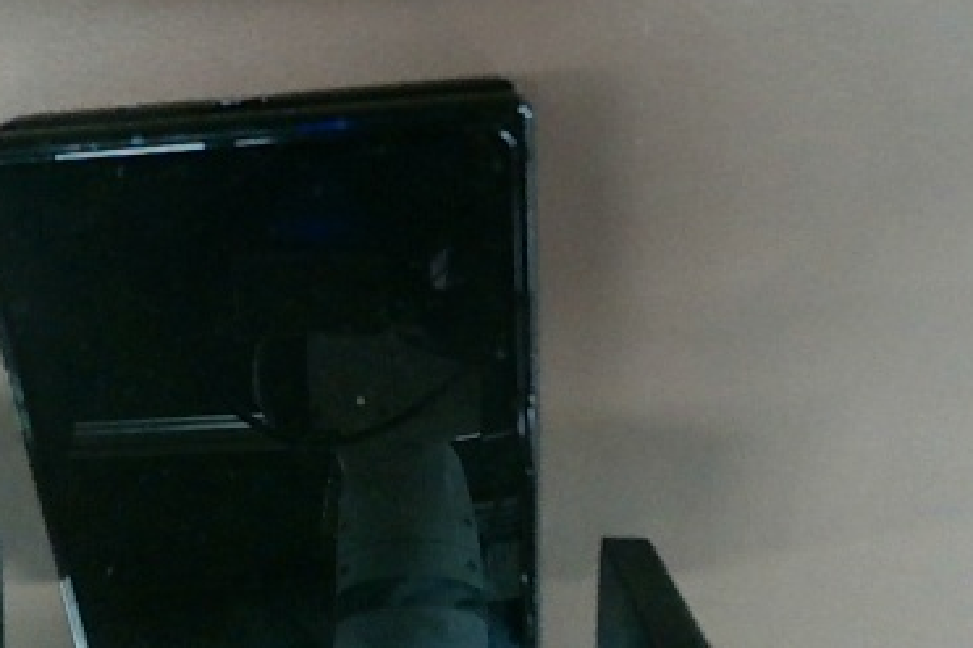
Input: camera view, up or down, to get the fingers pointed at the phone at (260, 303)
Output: Up
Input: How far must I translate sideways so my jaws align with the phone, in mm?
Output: 4 millimeters to the left
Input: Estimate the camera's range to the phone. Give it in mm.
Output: 132 millimeters
